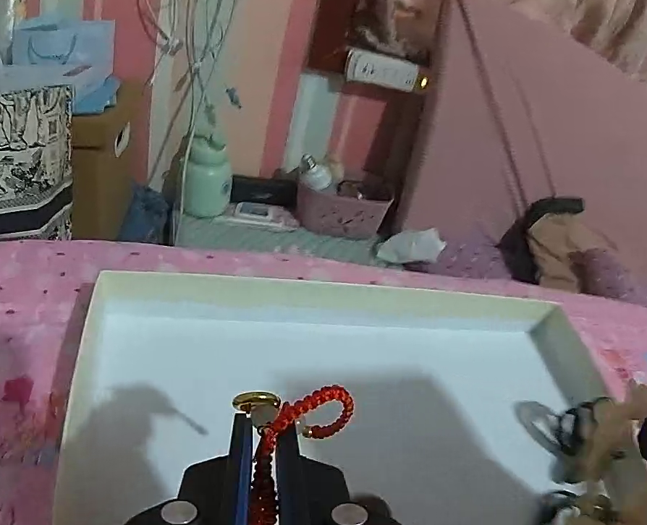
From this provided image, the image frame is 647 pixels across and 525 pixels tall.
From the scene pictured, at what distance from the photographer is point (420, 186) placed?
0.876 m

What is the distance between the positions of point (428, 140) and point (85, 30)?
2.197 ft

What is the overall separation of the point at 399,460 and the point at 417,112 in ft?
2.640

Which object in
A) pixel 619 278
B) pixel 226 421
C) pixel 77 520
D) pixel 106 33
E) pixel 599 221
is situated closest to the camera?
pixel 77 520

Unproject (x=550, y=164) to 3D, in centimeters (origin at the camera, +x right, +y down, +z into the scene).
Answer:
(52.5, -23.6, 92.1)

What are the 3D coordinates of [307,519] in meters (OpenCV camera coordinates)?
(-0.002, 0.047, 0.072)

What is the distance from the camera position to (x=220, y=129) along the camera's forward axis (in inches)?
34.12

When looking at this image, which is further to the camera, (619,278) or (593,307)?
(619,278)

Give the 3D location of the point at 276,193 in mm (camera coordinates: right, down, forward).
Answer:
(-98, -150, 957)

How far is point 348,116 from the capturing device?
3.016ft

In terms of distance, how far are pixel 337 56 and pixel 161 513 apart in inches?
35.18

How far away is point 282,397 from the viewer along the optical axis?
225 millimetres

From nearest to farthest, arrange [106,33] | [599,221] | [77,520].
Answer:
[77,520]
[106,33]
[599,221]

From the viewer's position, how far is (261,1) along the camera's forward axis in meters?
0.735

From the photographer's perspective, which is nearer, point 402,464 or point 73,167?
point 402,464

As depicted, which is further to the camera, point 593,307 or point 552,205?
point 552,205

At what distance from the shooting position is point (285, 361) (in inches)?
9.64

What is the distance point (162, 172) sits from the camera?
0.900 metres

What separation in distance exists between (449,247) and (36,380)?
83.1 cm

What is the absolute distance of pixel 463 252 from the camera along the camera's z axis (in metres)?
0.904

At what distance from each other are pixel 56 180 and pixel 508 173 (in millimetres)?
849

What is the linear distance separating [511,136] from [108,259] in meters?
0.850

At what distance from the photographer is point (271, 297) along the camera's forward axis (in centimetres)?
25.5
